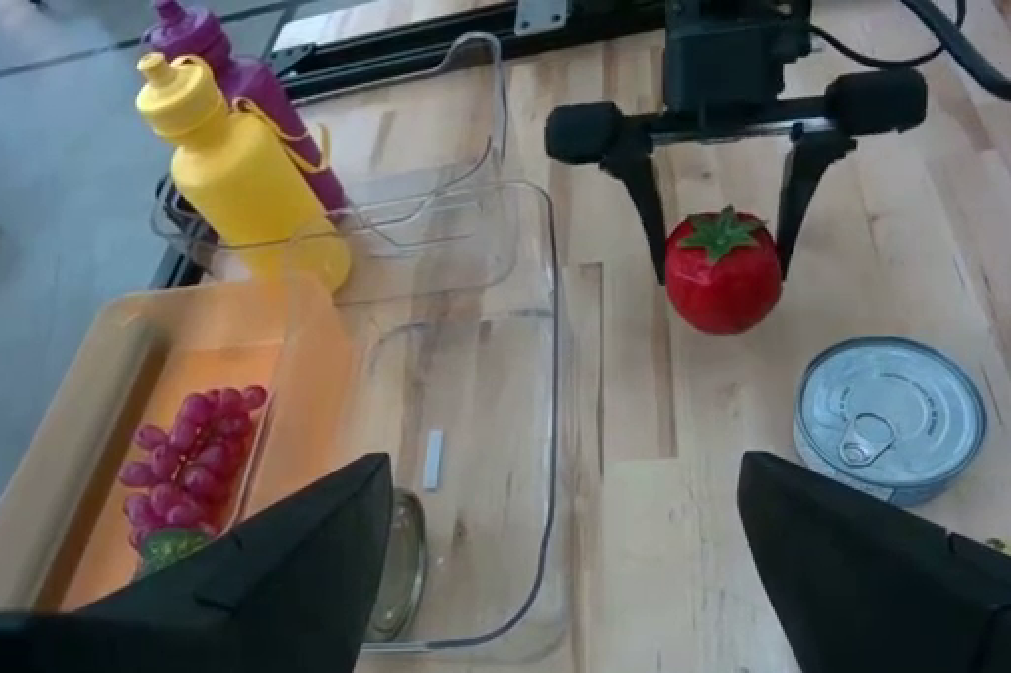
I need the width of the fruit near 720,247. I need it in cm. A rough figure will do.
=> Approx. 6 centimeters.
how far apart the purple bottle near 185,32 and the tuna can near 888,415
I need it in cm. A rough figure will do.
=> Approx. 48 centimeters.
Of the tuna can near 888,415 and the purple bottle, which lies nearer to the camera?
=> The tuna can.
